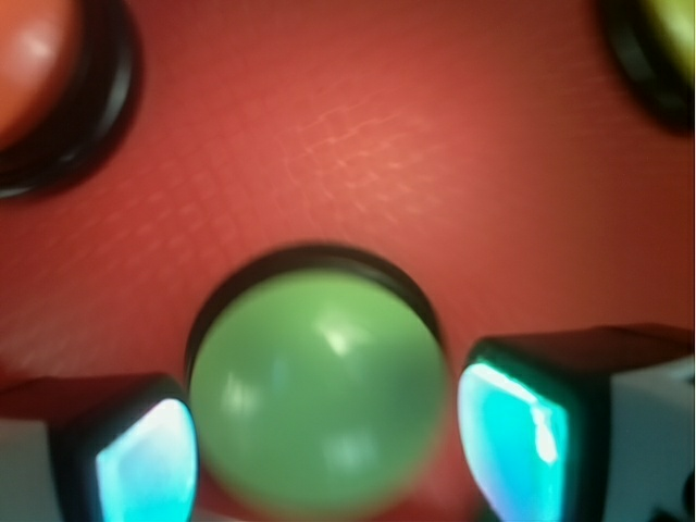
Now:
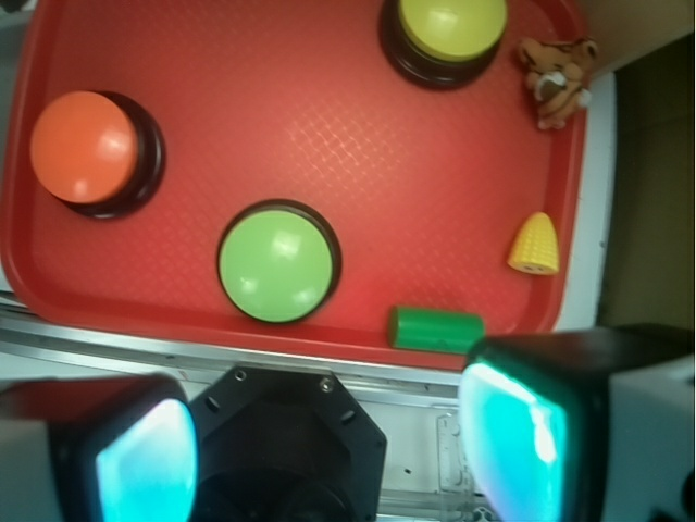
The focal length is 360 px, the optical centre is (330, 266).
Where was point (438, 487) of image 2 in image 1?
out of view
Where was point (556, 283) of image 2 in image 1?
out of view
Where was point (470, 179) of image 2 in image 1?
[673, 289]
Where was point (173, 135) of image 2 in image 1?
[166, 63]
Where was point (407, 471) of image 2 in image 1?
out of view
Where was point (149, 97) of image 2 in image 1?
out of view
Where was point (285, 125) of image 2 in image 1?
[395, 103]
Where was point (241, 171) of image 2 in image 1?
[287, 169]
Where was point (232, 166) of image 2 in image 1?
[269, 155]
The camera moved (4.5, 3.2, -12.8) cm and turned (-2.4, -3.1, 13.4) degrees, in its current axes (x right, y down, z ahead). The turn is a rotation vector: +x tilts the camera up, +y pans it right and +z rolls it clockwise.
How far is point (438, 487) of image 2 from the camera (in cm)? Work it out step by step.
Same point in image 1: out of view, so can't triangulate
Depth by eye ~ 26.7 cm
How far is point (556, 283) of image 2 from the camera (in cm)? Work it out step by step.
Same point in image 1: out of view, so can't triangulate
Depth by eye ~ 24.9 cm
